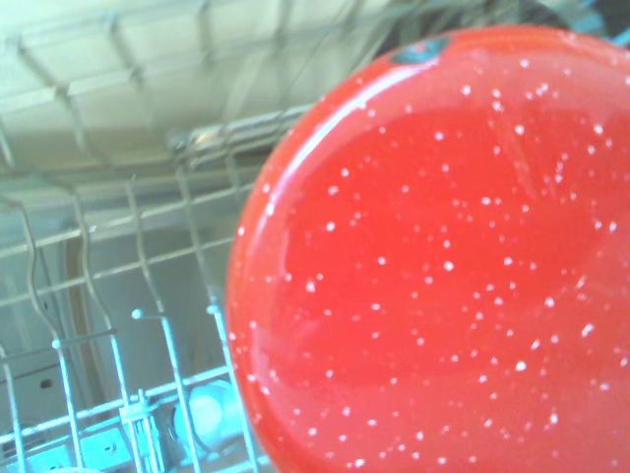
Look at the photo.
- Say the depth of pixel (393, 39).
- 30.0cm
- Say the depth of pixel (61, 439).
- 38.8cm
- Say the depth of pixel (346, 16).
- 26.7cm
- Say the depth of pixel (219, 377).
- 37.7cm
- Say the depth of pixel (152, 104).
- 29.9cm
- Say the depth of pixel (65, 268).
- 51.0cm
